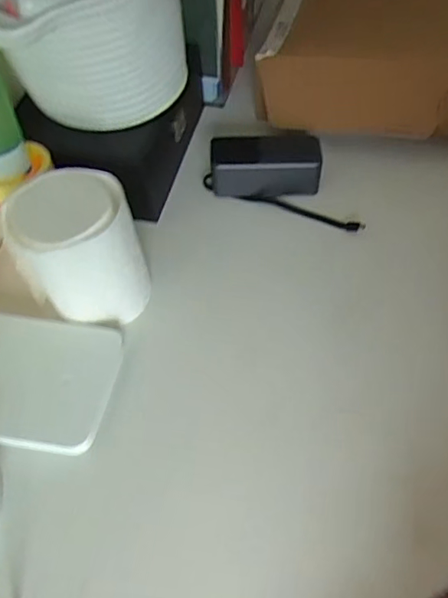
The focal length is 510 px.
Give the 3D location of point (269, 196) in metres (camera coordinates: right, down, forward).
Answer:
(0.058, -0.120, 0.639)

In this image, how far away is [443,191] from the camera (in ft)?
2.184

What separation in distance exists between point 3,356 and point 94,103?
0.266 meters

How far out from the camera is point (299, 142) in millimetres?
621

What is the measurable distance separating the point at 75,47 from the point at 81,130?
117 mm

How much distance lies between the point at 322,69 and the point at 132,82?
24.9 cm

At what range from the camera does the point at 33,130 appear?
0.591m

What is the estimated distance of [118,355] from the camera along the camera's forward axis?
48.9cm

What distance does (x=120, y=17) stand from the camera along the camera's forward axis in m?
0.481

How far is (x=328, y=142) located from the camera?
2.068 ft

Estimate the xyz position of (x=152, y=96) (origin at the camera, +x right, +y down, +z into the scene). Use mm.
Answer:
(-73, -207, 567)

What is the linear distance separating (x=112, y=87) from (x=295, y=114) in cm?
29.3

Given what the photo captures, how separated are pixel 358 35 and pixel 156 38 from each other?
0.758 ft

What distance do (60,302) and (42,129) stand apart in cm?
21.4

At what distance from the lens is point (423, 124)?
71.3 centimetres

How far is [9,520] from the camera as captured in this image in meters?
0.424

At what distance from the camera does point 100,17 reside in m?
0.473

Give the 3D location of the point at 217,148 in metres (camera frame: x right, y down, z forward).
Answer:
(-0.004, -0.169, 0.617)
